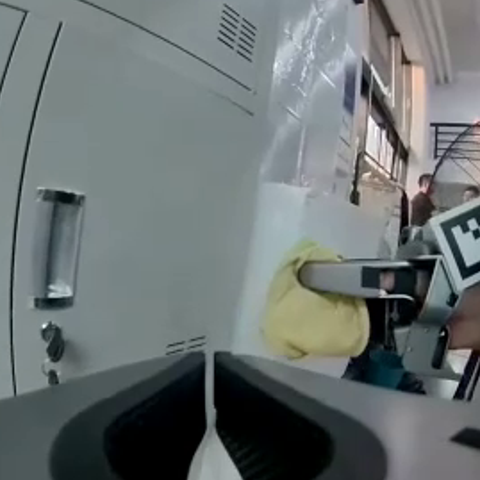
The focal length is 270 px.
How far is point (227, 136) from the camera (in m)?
0.337
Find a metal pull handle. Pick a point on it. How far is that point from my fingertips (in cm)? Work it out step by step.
Where the fingertips would meet: at (224, 348), depth ~ 11.0 cm
Metal pull handle: at (56, 248), depth ~ 22.3 cm
Ahead = object depth - fingertip depth = 22.3 - 11.0 = 11.3 cm
Right of the fingertips ~ -14.2 cm
Down from the fingertips ~ -3.2 cm
Distance = sqrt(ahead**2 + right**2 + down**2) = sqrt(11.3**2 + (-14.2)**2 + (-3.2)**2) = 18.4 cm
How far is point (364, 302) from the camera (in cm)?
22.9
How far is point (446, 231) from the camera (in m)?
0.178
